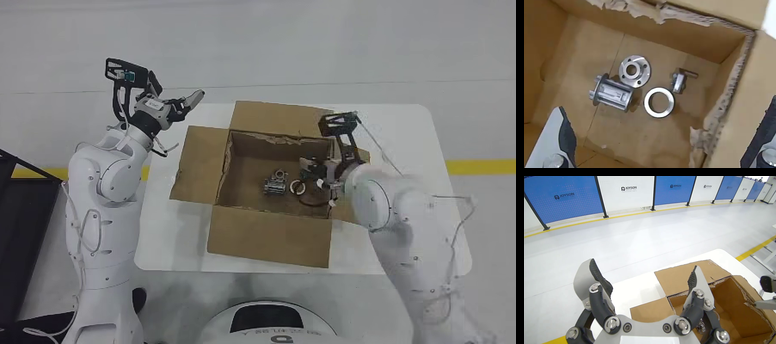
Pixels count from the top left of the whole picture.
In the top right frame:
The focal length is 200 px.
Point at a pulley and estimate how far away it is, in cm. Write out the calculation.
Pixel: (611, 94)
Edge pixels: (595, 87), (630, 101)
Size in the image = √((630 − 595)² + (101 − 87)²) = 38 px
Real size ≈ 5.9 cm
Distance from the camera = focal length × real size / size in the image = 200 × 5.9 / 38 = 31.1 cm
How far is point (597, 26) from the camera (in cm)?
35.2
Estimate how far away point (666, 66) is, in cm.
33.9
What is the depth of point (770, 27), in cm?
33.4
